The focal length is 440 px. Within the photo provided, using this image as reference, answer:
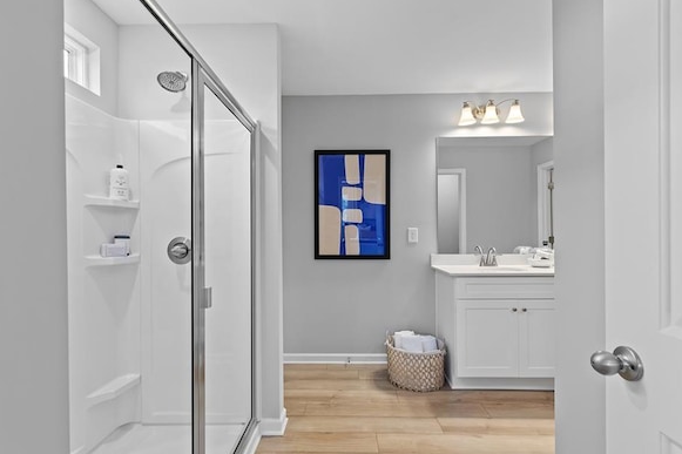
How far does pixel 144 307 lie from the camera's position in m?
1.43

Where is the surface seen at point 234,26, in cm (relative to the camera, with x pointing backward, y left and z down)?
(-257, 62, -117)

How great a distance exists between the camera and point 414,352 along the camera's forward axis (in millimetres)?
3159

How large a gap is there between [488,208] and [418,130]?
90 centimetres

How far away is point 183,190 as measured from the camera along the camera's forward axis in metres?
1.55

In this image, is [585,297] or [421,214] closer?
[585,297]

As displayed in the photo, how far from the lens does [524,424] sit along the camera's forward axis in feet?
8.41

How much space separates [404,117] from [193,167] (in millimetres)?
2579

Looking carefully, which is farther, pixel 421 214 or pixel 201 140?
pixel 421 214

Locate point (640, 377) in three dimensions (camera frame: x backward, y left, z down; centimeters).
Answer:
(-71, -48, 24)

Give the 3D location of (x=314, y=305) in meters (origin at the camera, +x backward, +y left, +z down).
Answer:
(-3.81, 0.24, 0.69)

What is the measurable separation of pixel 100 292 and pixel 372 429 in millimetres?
1764

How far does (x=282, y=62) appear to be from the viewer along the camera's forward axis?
315 cm

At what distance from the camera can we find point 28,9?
0.43m

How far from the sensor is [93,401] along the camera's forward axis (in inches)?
47.2

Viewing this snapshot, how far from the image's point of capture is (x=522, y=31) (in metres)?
2.68

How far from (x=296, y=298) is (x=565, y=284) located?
2.79 metres

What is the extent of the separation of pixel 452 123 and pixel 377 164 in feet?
2.45

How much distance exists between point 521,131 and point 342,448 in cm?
295

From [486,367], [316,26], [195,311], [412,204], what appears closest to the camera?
[195,311]

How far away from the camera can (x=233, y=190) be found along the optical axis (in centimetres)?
206

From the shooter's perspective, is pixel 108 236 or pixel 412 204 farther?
pixel 412 204

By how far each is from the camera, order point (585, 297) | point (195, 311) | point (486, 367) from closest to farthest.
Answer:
point (585, 297), point (195, 311), point (486, 367)
